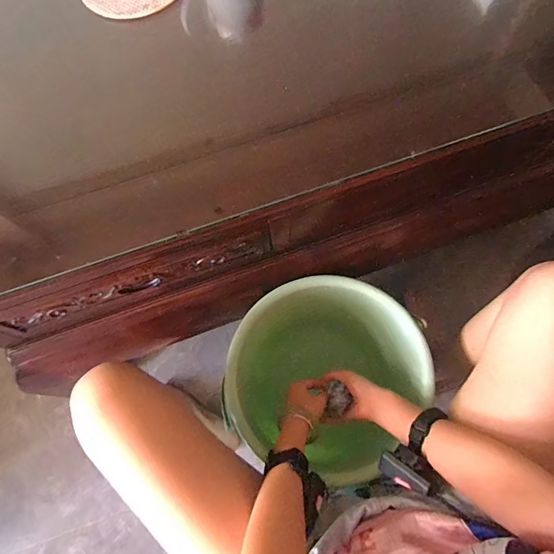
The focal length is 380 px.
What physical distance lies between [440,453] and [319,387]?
214mm

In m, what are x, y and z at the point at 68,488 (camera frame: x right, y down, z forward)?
(-0.442, 0.447, 0.812)

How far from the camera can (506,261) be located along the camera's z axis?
848 millimetres

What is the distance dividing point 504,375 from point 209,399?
60.5 centimetres

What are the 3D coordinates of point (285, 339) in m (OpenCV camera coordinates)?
(0.018, 0.135, 0.829)

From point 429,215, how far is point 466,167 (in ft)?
0.414

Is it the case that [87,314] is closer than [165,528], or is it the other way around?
[165,528]

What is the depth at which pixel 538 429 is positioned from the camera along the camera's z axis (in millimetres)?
451

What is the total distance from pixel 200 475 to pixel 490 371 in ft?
1.303

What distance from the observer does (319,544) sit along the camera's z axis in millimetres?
451

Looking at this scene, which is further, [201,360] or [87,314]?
[201,360]

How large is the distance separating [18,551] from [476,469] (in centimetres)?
89.5

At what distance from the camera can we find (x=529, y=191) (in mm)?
763

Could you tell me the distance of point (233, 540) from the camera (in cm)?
45.2

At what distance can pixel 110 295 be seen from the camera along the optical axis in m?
0.533

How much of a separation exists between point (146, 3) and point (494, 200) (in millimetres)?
734

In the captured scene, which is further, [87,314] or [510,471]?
[87,314]

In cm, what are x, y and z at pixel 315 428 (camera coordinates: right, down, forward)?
(5.7, 22.7, 57.3)

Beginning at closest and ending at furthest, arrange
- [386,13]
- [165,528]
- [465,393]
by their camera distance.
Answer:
1. [165,528]
2. [465,393]
3. [386,13]

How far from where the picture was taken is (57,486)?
813 millimetres

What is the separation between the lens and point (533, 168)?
0.745 m

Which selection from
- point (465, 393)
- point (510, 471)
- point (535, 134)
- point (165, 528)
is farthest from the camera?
point (535, 134)

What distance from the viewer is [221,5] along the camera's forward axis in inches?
28.01
